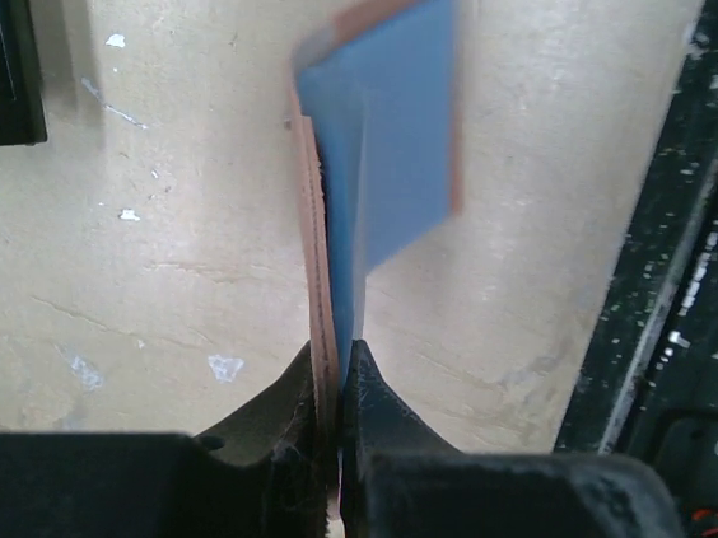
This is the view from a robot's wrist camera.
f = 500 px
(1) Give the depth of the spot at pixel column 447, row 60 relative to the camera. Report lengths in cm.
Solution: 20.0 centimetres
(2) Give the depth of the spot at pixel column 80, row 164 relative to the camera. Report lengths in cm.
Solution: 21.3 centimetres
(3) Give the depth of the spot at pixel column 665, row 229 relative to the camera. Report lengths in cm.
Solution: 22.9 centimetres
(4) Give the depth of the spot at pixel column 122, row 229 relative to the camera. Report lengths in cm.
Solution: 22.3 centimetres
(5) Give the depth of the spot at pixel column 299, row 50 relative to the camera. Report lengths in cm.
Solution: 19.9 centimetres
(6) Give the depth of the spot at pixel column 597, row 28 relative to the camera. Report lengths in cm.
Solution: 19.8 centimetres
